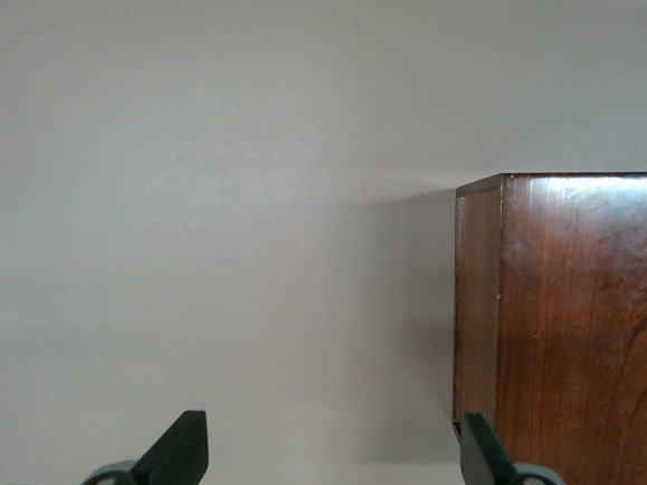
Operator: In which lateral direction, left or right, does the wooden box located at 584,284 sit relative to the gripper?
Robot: I'm going with right.
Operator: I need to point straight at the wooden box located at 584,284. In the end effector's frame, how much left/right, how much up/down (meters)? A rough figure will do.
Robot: It's 0.22 meters to the right and 0.03 meters up in the gripper's frame.
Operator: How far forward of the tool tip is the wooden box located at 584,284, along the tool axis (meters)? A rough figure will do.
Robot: About 0.24 meters along the axis.
